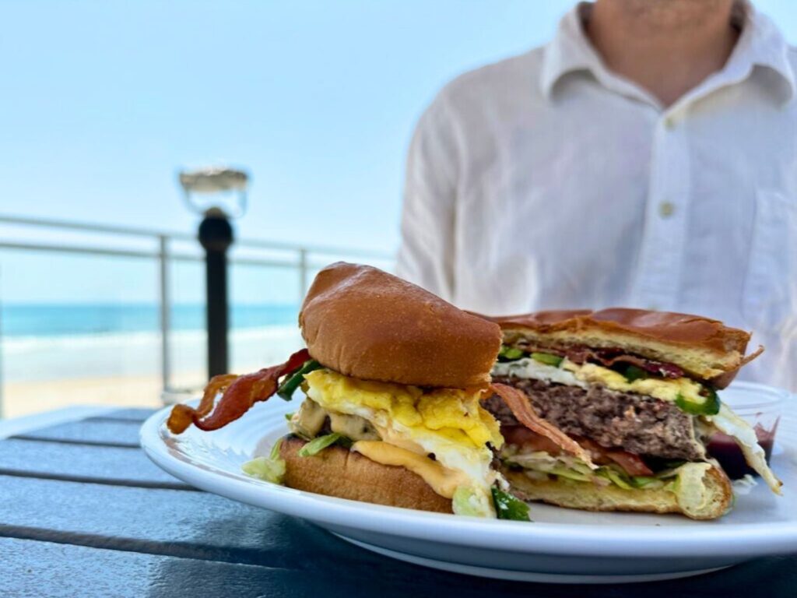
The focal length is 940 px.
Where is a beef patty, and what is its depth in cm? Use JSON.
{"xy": [606, 418], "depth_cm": 41.0}
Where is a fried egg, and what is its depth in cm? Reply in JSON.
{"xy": [418, 420], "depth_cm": 31.3}
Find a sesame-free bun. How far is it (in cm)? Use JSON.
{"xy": [638, 336], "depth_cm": 40.2}
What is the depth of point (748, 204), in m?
0.60
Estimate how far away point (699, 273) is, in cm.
60.8
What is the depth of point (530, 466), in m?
0.41
